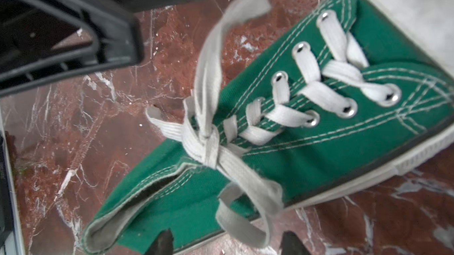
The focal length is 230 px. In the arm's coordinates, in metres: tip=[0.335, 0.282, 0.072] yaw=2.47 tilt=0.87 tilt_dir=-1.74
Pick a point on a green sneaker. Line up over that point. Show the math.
Green sneaker: at (397, 64)
Where the gripper would land: (239, 233)
Error right in the picture ≈ 0.074 m
Error up in the picture ≈ 0.068 m
Picture right, in the arm's axes = (cos(yaw), sin(yaw)) = (cos(2.47), sin(2.47)) = (-0.783, 0.622)
Picture up, in the arm's axes = (-sin(yaw), cos(yaw)) = (-0.622, -0.783)
Move = error right × picture right + error up × picture up = 0.074 × (-0.783, 0.622) + 0.068 × (-0.622, -0.783) = (-0.100, -0.007) m
Target = tip + move = (0.335, 0.282) + (-0.100, -0.007) = (0.235, 0.275) m
Distance to move = √((-0.100)² + (-0.007)²) = 0.100 m
Lined up before the move (within 0.02 m)? 0.100 ≥ 0.02, so no
